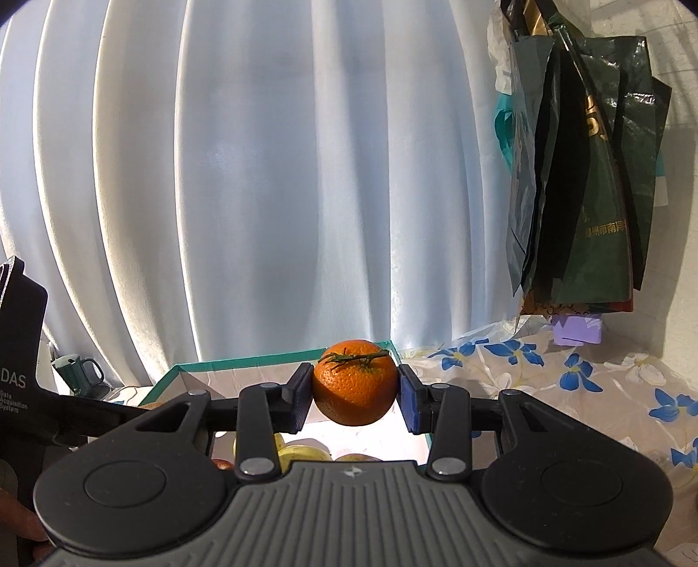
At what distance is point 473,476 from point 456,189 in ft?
1.645

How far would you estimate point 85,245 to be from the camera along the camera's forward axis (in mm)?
438

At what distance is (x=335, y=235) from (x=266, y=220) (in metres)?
0.111

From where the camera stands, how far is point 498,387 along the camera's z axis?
1.386ft

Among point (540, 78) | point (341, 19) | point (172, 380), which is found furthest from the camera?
point (341, 19)

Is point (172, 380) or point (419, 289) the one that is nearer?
point (172, 380)

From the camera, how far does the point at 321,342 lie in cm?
56.2

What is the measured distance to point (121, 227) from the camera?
41.7cm

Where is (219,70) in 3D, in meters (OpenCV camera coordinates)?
(-0.206, -0.344, 0.383)

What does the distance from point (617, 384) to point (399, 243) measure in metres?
0.419

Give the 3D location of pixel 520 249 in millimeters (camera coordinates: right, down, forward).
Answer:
(205, -53, 359)

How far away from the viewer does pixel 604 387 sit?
0.350 metres

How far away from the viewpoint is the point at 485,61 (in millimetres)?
415

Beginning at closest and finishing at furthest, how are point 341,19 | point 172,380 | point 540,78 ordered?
point 540,78 < point 172,380 < point 341,19

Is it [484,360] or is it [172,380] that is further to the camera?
[484,360]

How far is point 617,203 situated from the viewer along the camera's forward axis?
0.247 m

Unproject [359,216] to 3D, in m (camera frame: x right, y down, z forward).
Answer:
(0.010, -0.119, 0.498)

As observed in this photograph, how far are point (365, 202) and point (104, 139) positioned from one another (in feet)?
1.472

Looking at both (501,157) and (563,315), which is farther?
(501,157)

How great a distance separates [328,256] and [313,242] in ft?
0.105

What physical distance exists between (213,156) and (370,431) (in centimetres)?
44.3

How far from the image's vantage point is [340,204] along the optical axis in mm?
492

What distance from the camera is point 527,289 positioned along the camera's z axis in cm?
34.5
